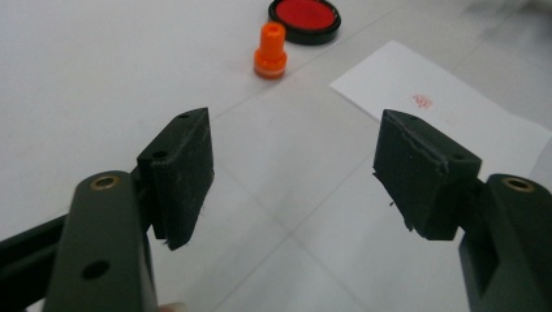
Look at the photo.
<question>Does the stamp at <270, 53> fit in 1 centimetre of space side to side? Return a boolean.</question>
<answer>false</answer>
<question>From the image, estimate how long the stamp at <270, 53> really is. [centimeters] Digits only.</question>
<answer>4.0</answer>
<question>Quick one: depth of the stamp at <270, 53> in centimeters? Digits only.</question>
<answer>20.7</answer>
